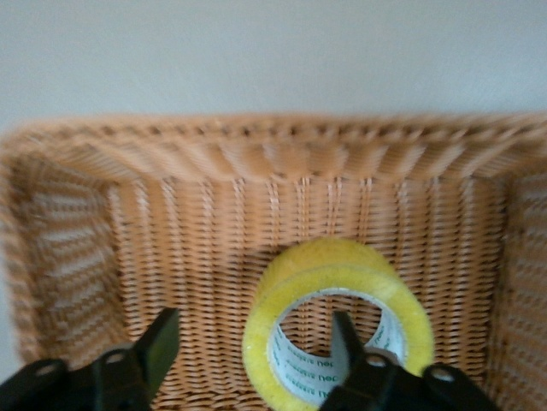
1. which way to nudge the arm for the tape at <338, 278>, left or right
right
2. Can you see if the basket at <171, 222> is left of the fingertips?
Yes
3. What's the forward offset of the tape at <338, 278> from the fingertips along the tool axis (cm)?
2.4
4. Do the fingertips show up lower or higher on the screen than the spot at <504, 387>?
Higher
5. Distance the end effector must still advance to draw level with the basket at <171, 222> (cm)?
7.7
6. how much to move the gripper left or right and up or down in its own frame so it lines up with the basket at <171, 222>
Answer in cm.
6.5 left / 4.6 up
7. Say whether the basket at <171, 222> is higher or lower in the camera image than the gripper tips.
Higher
